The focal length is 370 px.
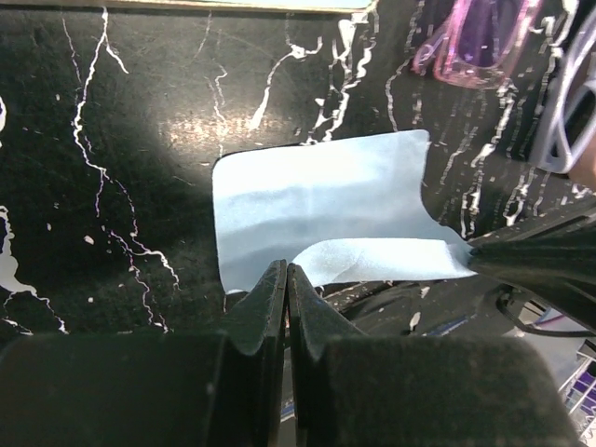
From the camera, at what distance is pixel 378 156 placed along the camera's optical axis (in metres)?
0.210

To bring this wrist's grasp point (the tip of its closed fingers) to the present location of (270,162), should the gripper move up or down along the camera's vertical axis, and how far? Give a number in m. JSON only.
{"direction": "up", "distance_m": 0.049}

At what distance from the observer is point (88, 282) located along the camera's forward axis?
6.25 inches

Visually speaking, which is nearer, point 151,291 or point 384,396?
point 384,396

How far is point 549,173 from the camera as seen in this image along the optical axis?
1.043ft

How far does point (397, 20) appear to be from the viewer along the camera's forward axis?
17.8 centimetres

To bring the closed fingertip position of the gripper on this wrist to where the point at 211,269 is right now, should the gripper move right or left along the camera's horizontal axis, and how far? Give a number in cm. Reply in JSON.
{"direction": "left", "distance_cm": 3.9}

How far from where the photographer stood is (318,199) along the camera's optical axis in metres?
0.201

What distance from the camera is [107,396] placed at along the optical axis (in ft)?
0.098

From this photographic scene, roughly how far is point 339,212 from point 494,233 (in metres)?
0.180

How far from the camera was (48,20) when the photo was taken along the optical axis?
116 millimetres

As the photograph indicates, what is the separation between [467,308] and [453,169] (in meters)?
0.172

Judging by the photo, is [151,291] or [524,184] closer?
[151,291]

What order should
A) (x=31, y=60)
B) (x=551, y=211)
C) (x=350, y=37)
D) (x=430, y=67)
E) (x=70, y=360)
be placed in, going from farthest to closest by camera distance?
(x=551, y=211) > (x=430, y=67) > (x=350, y=37) > (x=31, y=60) > (x=70, y=360)

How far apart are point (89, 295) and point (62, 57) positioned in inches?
3.84

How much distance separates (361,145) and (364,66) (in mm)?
41

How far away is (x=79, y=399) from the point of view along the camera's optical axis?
0.030 metres

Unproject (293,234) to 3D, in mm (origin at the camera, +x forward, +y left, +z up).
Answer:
(203, -1, -4)

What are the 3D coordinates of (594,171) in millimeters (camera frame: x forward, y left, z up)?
(295, -248, 45)

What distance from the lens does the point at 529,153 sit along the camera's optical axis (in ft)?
0.942

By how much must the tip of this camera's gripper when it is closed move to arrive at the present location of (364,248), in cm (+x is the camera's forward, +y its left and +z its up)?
(2.4, -3.7, 0.8)

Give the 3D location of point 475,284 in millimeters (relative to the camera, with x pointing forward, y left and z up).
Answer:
(344, -175, -55)

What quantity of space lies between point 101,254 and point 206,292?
0.056m

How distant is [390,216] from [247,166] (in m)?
0.108

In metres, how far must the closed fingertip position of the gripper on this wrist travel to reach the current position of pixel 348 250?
0.037

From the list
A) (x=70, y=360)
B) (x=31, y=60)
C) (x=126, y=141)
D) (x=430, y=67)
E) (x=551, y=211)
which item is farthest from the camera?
(x=551, y=211)

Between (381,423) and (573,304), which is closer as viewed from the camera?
(381,423)
